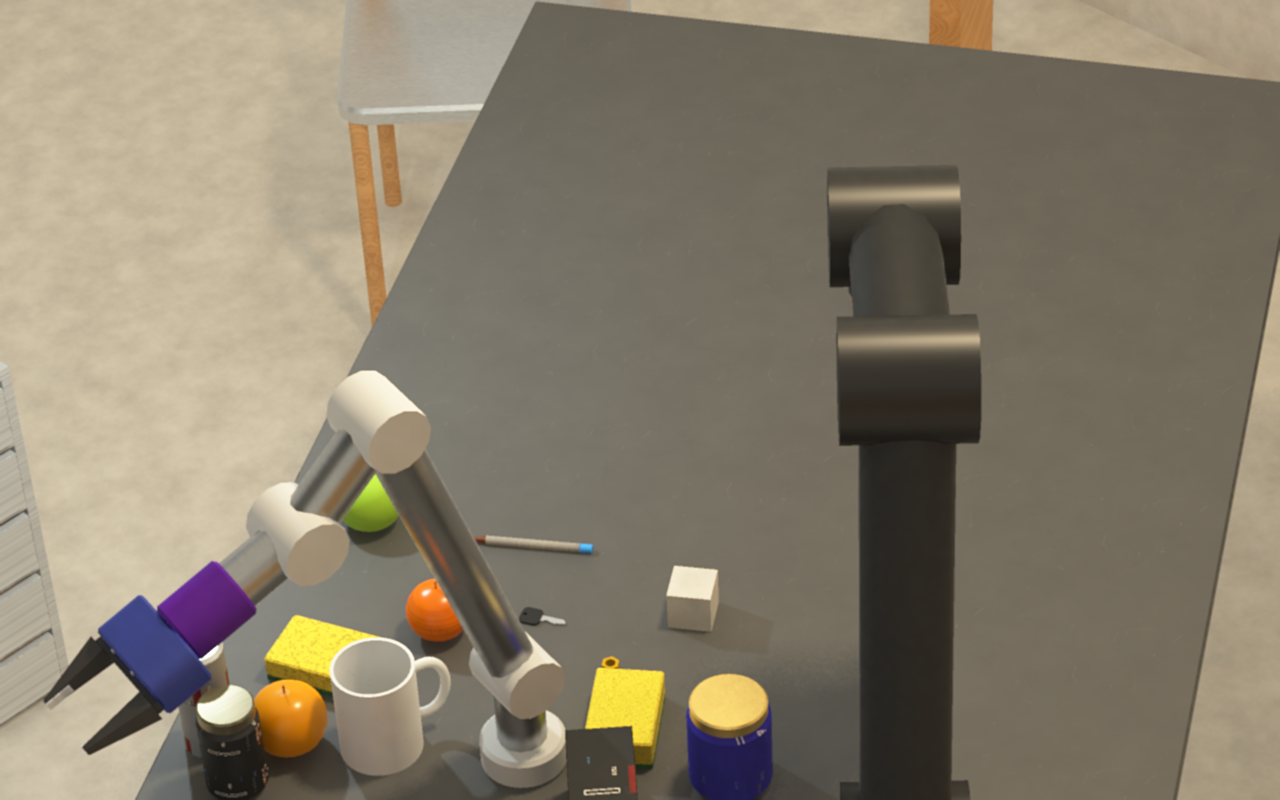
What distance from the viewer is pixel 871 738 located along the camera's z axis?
10.044 ft

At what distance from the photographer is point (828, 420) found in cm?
377.0

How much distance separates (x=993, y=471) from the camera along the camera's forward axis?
3694 mm

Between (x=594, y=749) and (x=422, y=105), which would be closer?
(x=594, y=749)

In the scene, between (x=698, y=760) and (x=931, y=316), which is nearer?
(x=931, y=316)

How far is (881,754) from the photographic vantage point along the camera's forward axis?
3062 mm

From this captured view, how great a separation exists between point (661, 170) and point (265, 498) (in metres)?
1.220

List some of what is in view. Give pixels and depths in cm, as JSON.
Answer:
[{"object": "pen", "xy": [535, 544], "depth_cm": 362.2}]

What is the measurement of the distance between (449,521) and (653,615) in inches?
19.00

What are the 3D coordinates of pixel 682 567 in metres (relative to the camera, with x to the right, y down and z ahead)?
(0.044, 0.172, 3.529)

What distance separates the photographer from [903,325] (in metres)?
2.862

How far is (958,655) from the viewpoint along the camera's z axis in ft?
11.413

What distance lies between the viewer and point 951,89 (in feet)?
13.939

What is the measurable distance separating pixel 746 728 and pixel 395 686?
371mm

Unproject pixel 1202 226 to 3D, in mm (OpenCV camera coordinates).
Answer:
(655, -202, 4013)

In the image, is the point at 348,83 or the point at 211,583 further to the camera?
the point at 348,83

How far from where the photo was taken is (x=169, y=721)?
4.768 meters

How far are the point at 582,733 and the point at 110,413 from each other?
2.151 m
